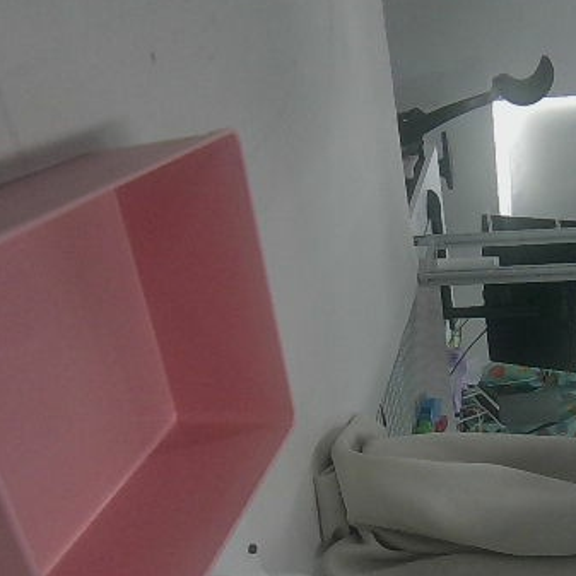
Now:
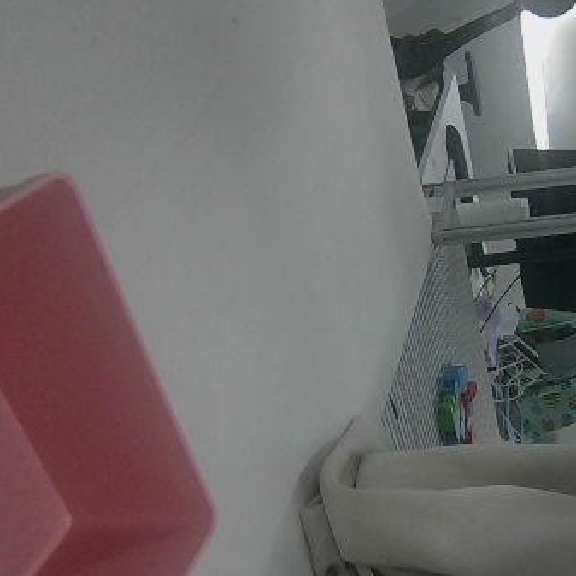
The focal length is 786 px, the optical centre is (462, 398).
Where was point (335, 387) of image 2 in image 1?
[343, 382]
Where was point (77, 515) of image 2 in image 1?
[182, 412]
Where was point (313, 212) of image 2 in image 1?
[336, 230]
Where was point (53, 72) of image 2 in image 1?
[188, 76]
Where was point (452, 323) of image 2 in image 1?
[428, 359]
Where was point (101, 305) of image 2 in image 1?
[243, 234]
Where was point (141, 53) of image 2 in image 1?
[237, 75]
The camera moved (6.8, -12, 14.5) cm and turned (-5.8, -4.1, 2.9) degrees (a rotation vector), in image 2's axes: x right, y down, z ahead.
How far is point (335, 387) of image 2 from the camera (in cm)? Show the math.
Same point in image 1: (343, 382)
Lens distortion: small
With the camera's turn undone = (343, 382) rotated by (5.8, 4.1, -2.9) degrees = (397, 307)
Disparity in y = 307 − 387 = -80 px
Pixels from centre = 307 − 398 = -91 px
Depth = (focal length × move down − pixels from centre × move ahead) / disparity = (786 × (-12) − (-91) × 14.5) / (-80) = (-9432 − (-1319.5)) / (-80) = -8112.5 / (-80) = 101.4 cm
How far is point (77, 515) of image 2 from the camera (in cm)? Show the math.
Same point in image 1: (182, 412)
Lens distortion: small
With the camera's turn undone = (182, 412) rotated by (5.8, 4.1, -2.9) degrees = (242, 345)
Disparity in y = 345 − 515 = -170 px
Pixels from centre = 345 − 398 = -53 px
Depth = (focal length × move down − pixels from centre × move ahead) / disparity = (786 × (-12) − (-53) × 14.5) / (-170) = (-9432 − (-768.5)) / (-170) = -8663.5 / (-170) = 51.0 cm
